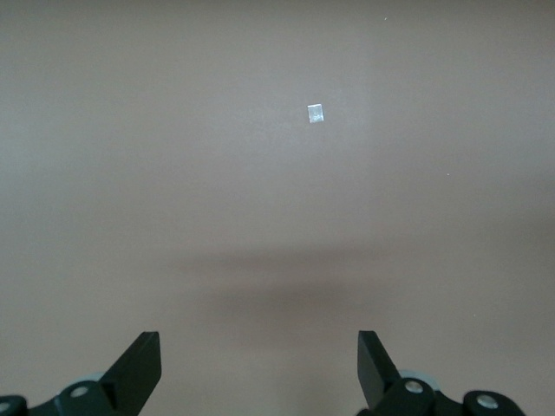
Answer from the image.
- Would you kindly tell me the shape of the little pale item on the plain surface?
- It is roughly square.
- Find the distance between the small pale tag at (x=316, y=113) and the surface at (x=310, y=193). Measure in millimeters.
- Close to 141 mm.
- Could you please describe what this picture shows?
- Two black gripper fingers reach in from the bottom corners over a plain greyish-beige surface with one small pale square piece on it.
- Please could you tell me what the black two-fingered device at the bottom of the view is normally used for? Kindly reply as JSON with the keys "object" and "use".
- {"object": "gripper", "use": "grasping and holding objects"}
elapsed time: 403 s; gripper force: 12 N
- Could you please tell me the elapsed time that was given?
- The elapsed time is 403 s.
- Along the viewing direction, how far away is the surface at (x=310, y=193) in millimeters?
- It's 599 mm away.
